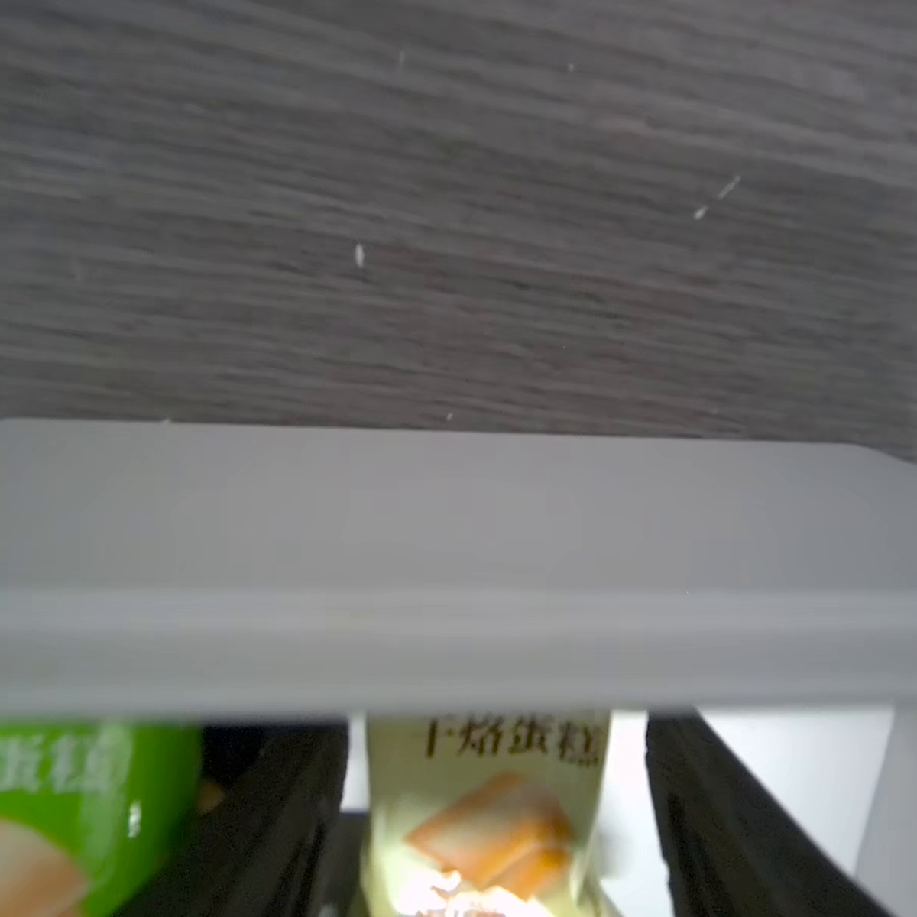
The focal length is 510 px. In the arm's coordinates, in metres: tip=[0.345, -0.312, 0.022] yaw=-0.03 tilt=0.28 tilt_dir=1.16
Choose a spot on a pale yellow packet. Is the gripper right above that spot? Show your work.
Pale yellow packet: at (484, 785)
Spot straight below the gripper: (478, 736)
Error right in the picture ~ 0.000 m
Error up in the picture ~ 0.007 m (as if seen from straight overhead; perspective puts the point's pixel below the landing spot)
Picture right, in the arm's axes = (cos(yaw), sin(yaw)) = (cos(-0.03), sin(-0.03)) = (1.000, -0.030)
Picture up, in the arm's axes = (-sin(yaw), cos(yaw)) = (0.030, 1.000)
Move = error right * picture right + error up * picture up = 0.000 * (1.000, -0.030) + 0.007 * (0.030, 1.000) = (0.000, 0.007) m
Target = tip + move = (0.345, -0.312) + (0.000, 0.007) = (0.345, -0.305) m
Distance to move = sqrt(0.000**2 + 0.007**2) = 0.007 m
Lined up (within 0.02 m)? 0.007 < 0.02, so yes
